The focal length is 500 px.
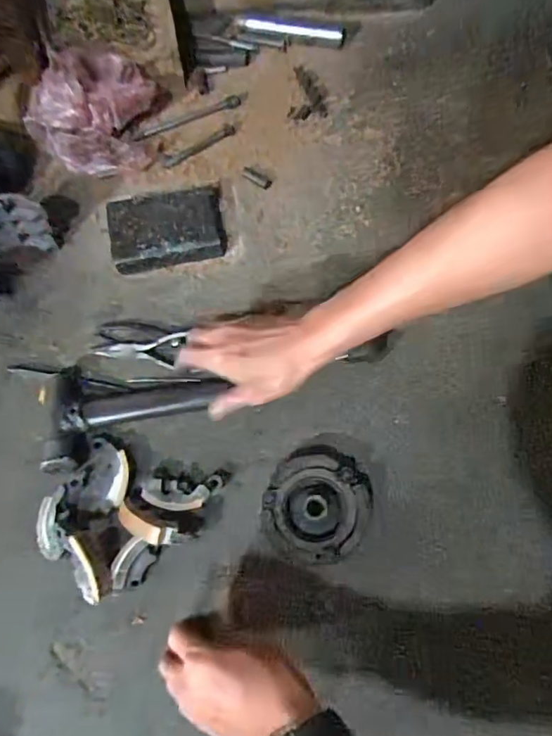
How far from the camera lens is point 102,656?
0.434 m

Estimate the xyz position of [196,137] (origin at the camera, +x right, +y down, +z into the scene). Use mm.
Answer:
(-107, -312, 703)

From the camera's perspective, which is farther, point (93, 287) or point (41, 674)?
point (93, 287)

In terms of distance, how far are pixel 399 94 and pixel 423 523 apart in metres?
0.604

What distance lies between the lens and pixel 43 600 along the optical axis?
45.5 centimetres

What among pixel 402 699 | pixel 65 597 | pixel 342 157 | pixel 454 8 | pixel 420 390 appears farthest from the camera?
pixel 454 8

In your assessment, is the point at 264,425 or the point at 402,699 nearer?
the point at 402,699

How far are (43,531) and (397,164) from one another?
603 mm

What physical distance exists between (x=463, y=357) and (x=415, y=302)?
0.180 m

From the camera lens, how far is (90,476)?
0.494m

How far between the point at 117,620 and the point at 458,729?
1.005ft

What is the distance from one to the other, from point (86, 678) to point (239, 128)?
663mm

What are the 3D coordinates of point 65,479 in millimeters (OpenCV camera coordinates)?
(-206, 110, 496)

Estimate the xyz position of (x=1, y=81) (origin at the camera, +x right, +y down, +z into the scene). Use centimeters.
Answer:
(-33.6, -35.0, 64.9)

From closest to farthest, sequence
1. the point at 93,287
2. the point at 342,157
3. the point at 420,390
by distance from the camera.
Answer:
the point at 420,390 → the point at 93,287 → the point at 342,157

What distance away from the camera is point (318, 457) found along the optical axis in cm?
47.8

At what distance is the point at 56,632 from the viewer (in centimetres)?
44.3

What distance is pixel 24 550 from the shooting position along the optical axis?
1.550 feet

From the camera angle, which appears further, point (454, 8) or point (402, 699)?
point (454, 8)

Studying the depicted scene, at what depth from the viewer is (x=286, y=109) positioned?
2.346 feet

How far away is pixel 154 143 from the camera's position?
69.3cm

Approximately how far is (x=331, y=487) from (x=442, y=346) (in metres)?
0.188

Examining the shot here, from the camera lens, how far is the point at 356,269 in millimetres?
589
